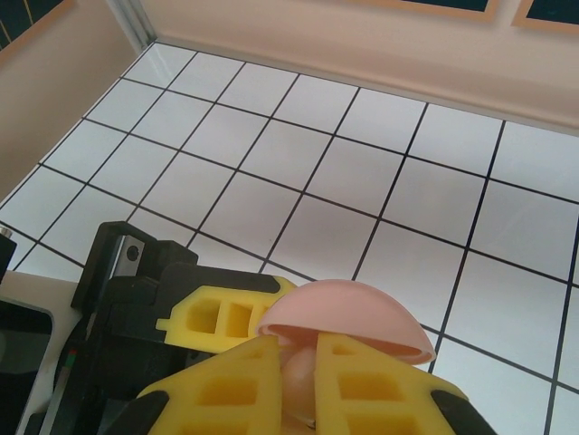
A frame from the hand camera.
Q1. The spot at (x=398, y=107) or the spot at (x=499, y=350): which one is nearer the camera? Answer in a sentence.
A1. Comparing how far the spot at (x=398, y=107) and the spot at (x=499, y=350) are from the camera, the nearer is the spot at (x=499, y=350).

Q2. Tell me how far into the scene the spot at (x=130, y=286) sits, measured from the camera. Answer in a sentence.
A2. The estimated depth of the spot at (x=130, y=286) from the camera is 134 mm.

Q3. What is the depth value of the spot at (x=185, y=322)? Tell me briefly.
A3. The spot at (x=185, y=322) sits 118 mm from the camera.

